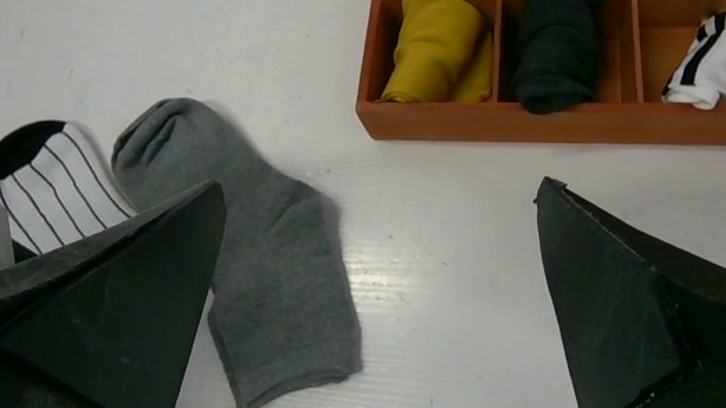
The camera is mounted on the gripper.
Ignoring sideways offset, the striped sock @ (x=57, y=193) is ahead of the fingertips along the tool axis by 6.1 inches.
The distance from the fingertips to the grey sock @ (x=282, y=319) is 9.1 inches.
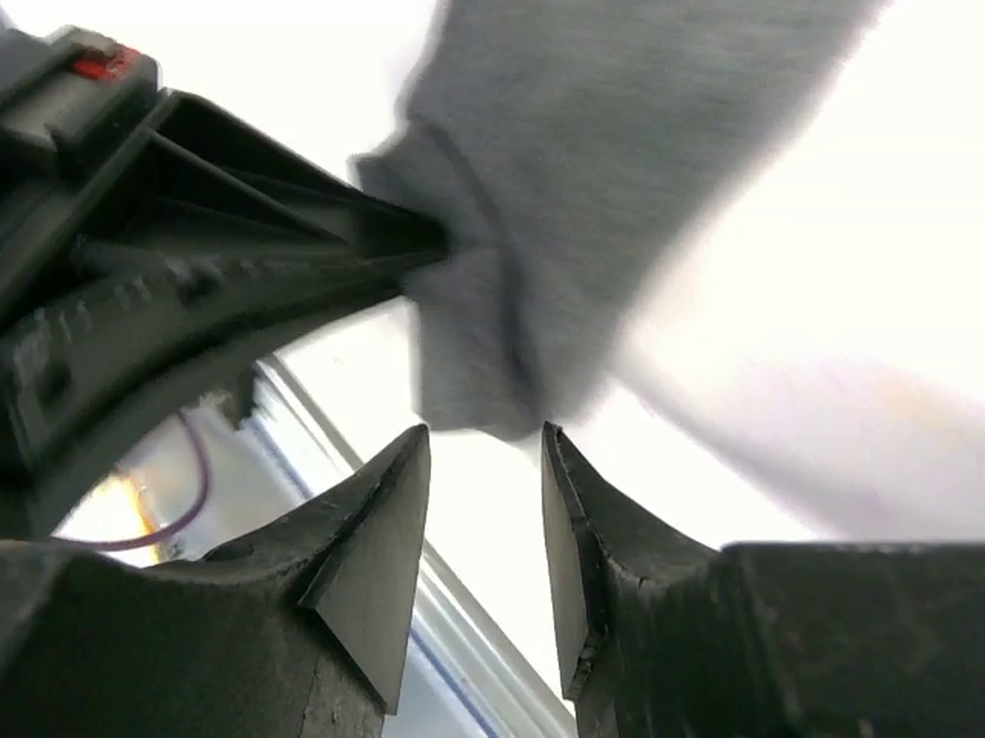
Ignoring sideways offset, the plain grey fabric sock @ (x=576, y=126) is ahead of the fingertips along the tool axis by 2.3 inches.
